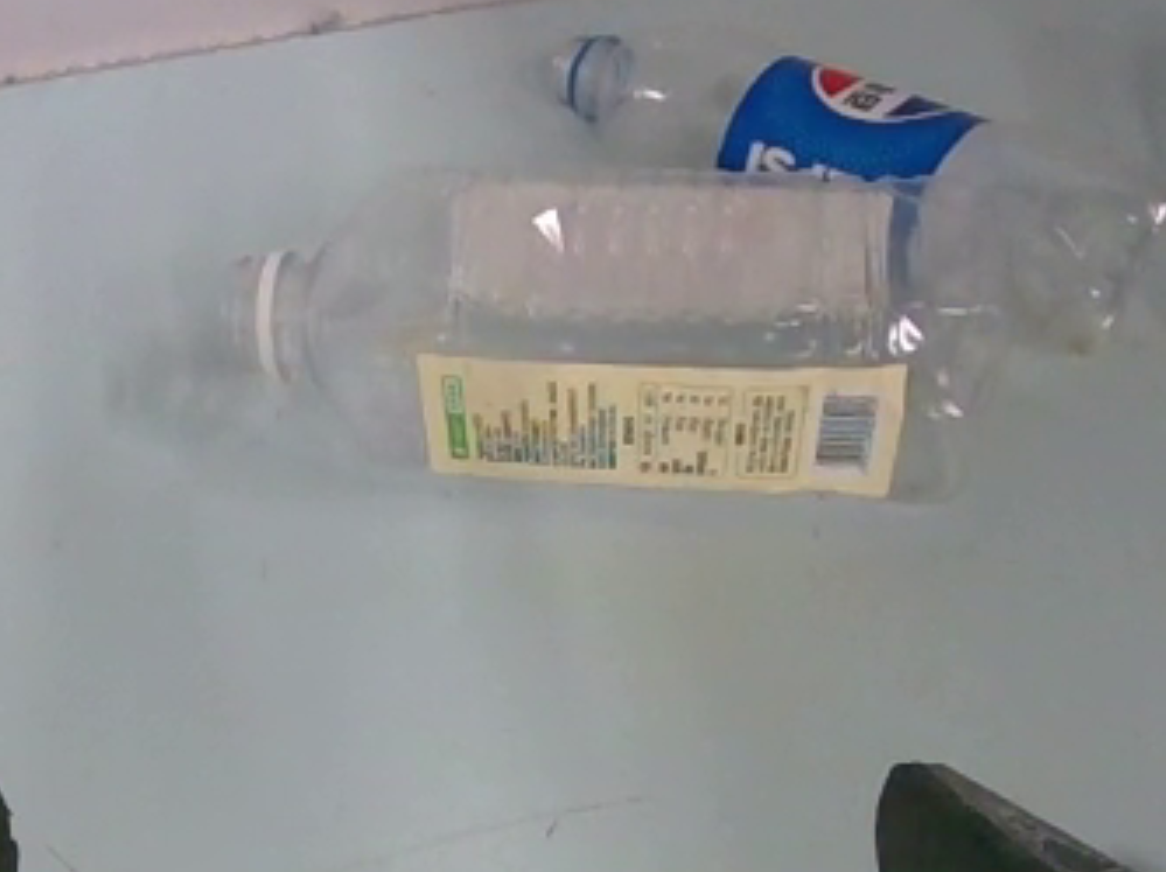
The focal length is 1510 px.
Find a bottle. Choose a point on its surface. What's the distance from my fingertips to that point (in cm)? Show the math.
Where the fingertips would meet: pixel (430, 799), depth ≈ 14.9 cm
Bottle: pixel (726, 106), depth ≈ 53.7 cm
Ahead = object depth - fingertip depth = 53.7 - 14.9 = 38.8 cm
Right of the fingertips ≈ 10.0 cm
Down from the fingertips ≈ -20.1 cm
Straight-line distance = √(ahead² + right² + down²) = √(38.8² + 10.0² + (-20.1)²) = 44.8 cm
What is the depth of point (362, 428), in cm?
48.0
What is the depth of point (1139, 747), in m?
0.408
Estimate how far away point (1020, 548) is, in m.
0.451
